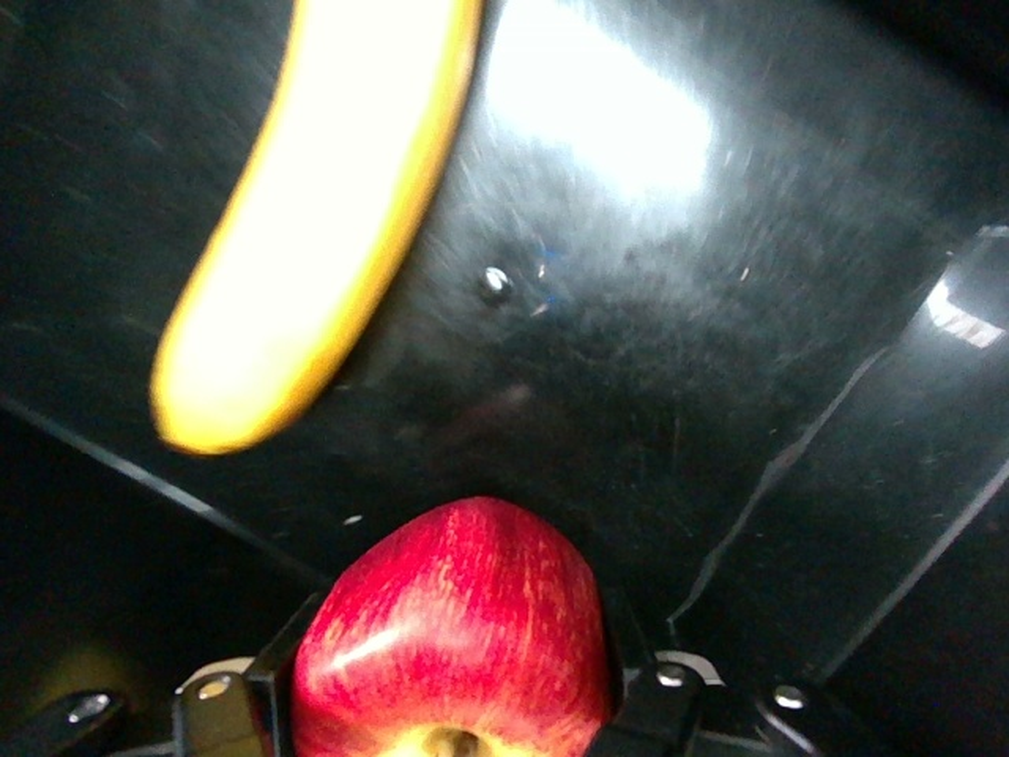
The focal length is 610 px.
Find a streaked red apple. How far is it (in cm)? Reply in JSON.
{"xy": [450, 623], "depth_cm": 10.9}
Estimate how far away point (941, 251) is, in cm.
15.8
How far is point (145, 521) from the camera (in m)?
0.183
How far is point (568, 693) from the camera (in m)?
0.108
